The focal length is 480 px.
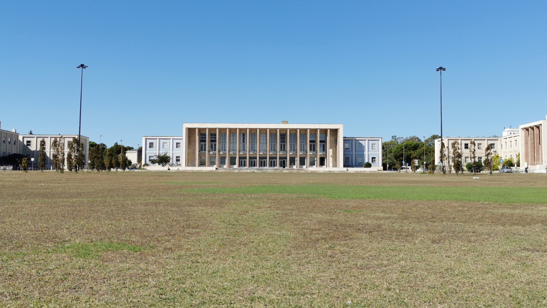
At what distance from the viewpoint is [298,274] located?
19.6 ft

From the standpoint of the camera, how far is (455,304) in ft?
15.4

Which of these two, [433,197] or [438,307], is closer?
[438,307]

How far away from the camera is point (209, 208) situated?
48.2 ft

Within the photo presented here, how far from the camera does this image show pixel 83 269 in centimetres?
625

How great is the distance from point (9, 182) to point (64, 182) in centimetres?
391

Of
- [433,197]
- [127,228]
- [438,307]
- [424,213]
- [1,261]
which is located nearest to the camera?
[438,307]

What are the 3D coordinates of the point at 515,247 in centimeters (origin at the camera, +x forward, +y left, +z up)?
(791, -399, -154)

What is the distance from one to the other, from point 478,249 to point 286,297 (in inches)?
166

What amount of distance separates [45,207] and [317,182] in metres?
24.6

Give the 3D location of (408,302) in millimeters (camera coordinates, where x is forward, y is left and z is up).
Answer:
(4761, -1329, -1461)

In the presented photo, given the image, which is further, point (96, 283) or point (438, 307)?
point (96, 283)

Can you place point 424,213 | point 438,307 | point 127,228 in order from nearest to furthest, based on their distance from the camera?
point 438,307 < point 127,228 < point 424,213

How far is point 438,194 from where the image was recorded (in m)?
22.4

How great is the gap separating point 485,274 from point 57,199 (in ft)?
54.3

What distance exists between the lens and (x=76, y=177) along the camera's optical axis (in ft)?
156

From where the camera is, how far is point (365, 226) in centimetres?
1072

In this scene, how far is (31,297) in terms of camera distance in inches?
194

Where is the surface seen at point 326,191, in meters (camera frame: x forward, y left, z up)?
(25.23, -2.79, -1.94)

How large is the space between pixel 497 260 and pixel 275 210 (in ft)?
27.2

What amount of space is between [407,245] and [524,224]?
4.71 meters

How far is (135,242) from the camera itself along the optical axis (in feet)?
27.5

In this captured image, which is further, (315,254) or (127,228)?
(127,228)
